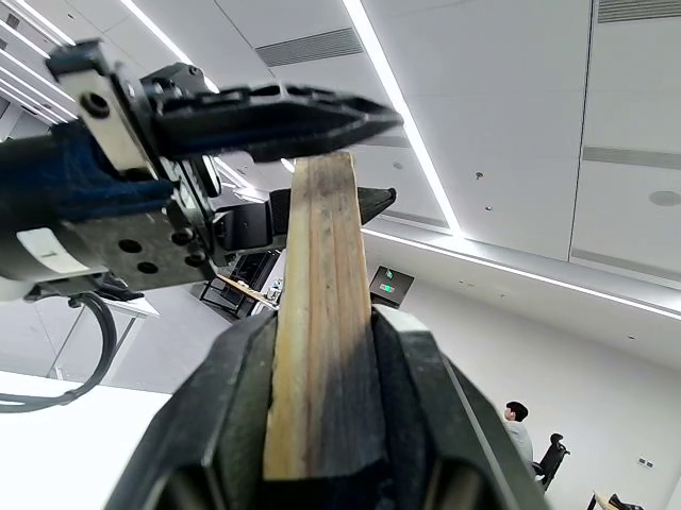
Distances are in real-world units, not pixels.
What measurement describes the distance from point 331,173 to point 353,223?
3.1 centimetres

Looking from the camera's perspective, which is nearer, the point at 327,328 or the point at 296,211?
the point at 327,328

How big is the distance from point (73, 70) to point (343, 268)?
100 millimetres

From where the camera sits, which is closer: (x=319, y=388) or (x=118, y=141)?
(x=319, y=388)

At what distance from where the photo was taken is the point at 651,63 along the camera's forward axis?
1.374 meters

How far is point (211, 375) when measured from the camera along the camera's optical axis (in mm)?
62

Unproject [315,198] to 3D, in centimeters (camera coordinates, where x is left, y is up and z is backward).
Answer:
(0.9, 3.2, -12.8)

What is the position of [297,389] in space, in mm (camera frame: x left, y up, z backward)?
(10, -27, -78)

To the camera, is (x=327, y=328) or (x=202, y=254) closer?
(x=327, y=328)

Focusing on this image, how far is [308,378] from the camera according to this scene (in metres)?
0.079

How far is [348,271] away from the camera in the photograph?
103mm

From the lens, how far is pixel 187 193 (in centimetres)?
13.9

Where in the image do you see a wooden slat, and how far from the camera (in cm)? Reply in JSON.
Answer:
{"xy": [319, 244], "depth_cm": 11.3}

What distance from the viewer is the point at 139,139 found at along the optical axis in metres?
0.116

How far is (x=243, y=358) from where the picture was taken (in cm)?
6.6

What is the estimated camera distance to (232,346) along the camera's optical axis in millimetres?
70

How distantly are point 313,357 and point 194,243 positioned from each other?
87mm

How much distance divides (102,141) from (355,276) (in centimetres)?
10.0
